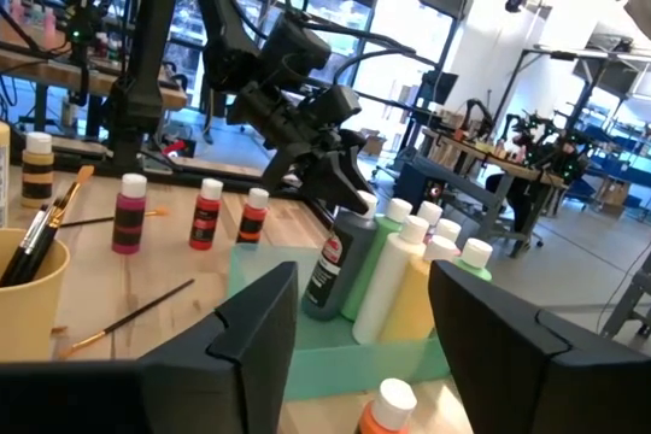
- How far is the white cap at <394, 403> from the tool's pointing line, up or down, in the wrist camera image (millimeters)?
= 155 down
- Am I to the right of the small paint bottle at <133, 200>, meaning I should slide left? True or false?
= true
- please estimate depth for the small paint bottle at <133, 200>
(Unit: millimeters)
= 470
- How far does the white cap at <394, 403> sit to either side of the jaws (millimeters)?
= 29 right
- By how much should the gripper move forward to bring its tips level with the white cap at <394, 403> (millimeters)?
= 103
